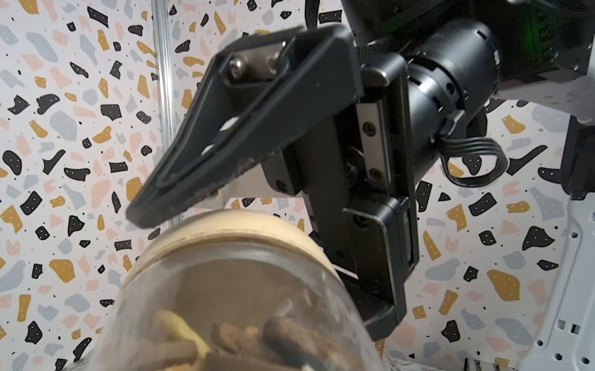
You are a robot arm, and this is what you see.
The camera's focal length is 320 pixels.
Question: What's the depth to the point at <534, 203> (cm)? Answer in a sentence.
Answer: In camera coordinates, the point at <534, 203> has a depth of 63.7cm.

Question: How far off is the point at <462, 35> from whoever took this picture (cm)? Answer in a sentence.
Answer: The estimated depth of the point at <462, 35> from the camera is 18.7cm.

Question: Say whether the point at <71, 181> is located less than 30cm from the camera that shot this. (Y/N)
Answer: N.

